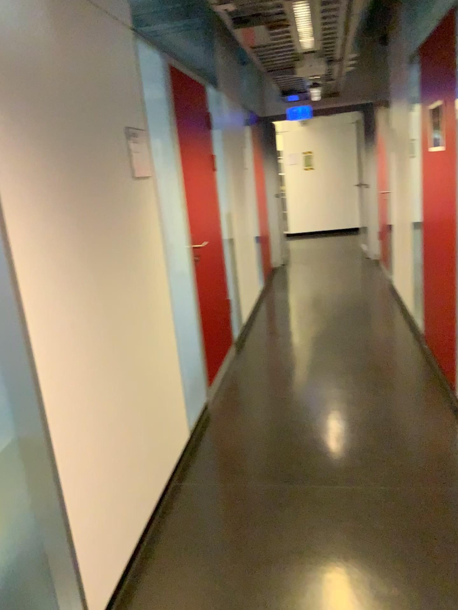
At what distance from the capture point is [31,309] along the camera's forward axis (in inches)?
56.9

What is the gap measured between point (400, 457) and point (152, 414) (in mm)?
1247

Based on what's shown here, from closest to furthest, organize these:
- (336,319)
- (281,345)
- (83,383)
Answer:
(83,383)
(281,345)
(336,319)

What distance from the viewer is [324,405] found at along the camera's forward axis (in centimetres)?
315

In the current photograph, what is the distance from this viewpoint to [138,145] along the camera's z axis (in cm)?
239

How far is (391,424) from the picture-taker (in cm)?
285

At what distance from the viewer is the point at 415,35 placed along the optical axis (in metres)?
3.61

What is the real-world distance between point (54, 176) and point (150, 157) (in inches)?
38.8

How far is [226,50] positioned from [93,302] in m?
3.53

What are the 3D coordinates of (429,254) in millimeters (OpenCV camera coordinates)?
(1265, -272, 3199)

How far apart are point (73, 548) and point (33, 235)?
0.98m

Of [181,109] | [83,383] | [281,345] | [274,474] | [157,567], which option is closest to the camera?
[83,383]

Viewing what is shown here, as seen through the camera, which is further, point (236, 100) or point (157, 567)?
point (236, 100)

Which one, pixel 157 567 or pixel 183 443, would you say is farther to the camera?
pixel 183 443

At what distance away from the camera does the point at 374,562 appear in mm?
1895

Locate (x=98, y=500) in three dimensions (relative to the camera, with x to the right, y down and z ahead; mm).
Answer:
(-451, 701, 1766)

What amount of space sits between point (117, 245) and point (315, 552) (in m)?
1.45

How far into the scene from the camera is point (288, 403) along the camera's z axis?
3242mm

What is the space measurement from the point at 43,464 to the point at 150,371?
0.91 meters

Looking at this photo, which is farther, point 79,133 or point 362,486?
point 362,486

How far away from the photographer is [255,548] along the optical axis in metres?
2.03

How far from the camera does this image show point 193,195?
342 centimetres

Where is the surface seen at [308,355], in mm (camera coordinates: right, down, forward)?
(628, 447, 4008)
